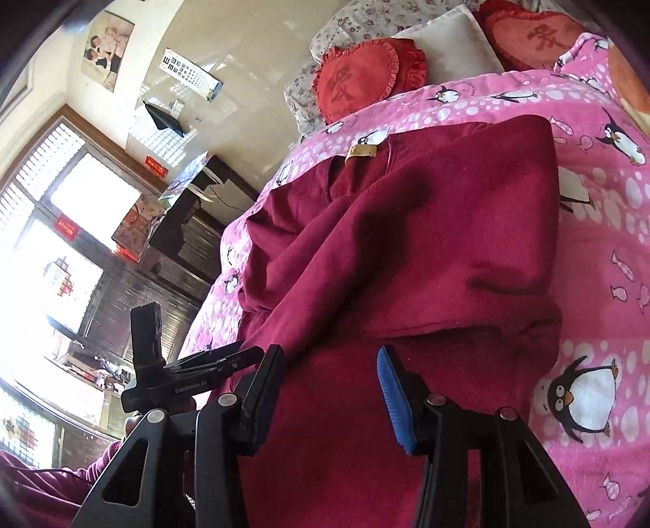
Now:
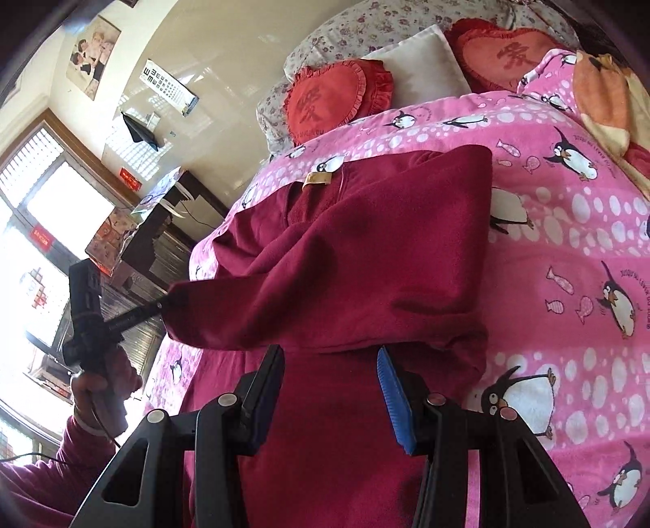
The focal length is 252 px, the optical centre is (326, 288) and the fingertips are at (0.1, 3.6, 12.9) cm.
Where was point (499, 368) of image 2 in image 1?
[566, 358]
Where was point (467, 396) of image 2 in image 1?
[534, 388]
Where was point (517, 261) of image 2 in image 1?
[580, 243]
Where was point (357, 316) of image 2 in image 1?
[418, 297]
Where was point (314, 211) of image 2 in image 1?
[360, 184]
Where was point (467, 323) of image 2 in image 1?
[543, 306]
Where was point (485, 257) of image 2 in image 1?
[558, 234]
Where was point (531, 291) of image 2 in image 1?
[597, 275]
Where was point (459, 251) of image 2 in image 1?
[534, 225]
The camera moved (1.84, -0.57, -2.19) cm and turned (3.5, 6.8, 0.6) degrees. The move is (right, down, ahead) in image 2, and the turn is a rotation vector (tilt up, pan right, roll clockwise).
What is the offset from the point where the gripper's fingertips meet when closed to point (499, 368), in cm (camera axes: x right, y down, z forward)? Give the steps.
Match in image 1: (566, 358)
Lens distortion: too large to triangulate
Depth by eye ~ 12.3 cm
Right of the camera ~ 10.6 cm
Down from the camera ~ 4.9 cm
From the fingertips = (right, down, depth) - fingertips = (10.6, 4.9, 12.3) - (0.1, 3.6, 12.9) = (10.5, 1.3, -0.6) cm
Between the fingers? no
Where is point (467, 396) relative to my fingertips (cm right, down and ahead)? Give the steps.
Match in image 1: (534, 388)
Lens distortion: too large to triangulate
Depth by eye ~ 12.9 cm
Right of the camera ~ 8.8 cm
Down from the camera ~ 6.8 cm
From the fingertips = (right, down, depth) - fingertips = (8.8, 6.8, 12.9) - (0.1, 3.6, 12.9) = (8.7, 3.2, 0.0) cm
Between the fingers? no
